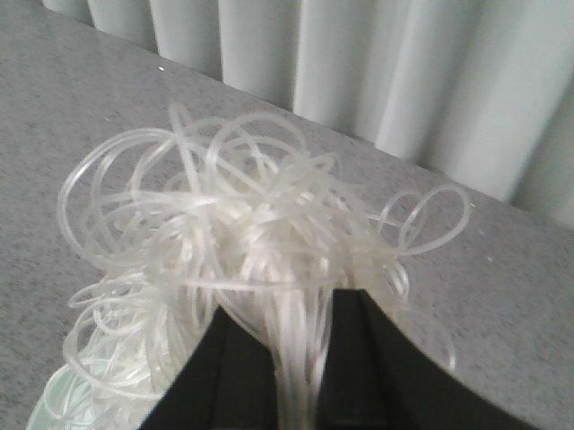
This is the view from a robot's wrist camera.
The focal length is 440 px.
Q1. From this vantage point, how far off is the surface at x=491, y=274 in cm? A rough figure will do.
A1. 46

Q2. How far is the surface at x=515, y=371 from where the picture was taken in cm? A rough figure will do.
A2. 38

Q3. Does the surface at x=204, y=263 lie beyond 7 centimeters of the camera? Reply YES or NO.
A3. YES.

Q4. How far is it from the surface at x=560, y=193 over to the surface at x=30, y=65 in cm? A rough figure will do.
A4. 76

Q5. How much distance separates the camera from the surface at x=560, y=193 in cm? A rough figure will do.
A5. 51

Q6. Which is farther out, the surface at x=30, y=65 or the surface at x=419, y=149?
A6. surface at x=30, y=65

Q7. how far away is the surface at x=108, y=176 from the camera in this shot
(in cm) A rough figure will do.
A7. 52

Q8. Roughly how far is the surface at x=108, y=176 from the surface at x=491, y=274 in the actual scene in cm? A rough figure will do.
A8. 44

